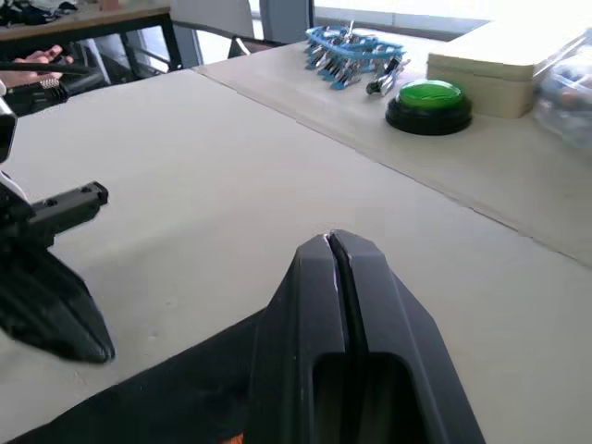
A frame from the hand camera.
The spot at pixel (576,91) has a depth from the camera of 28.3 centimeters.
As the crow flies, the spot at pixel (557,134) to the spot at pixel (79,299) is 36.6 centimeters.
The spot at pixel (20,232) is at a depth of 16.6 centimeters.
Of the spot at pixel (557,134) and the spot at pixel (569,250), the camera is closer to the spot at pixel (569,250).
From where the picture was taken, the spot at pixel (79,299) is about 15.6 centimeters away.
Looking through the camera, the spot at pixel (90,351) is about 14.9 centimeters away.
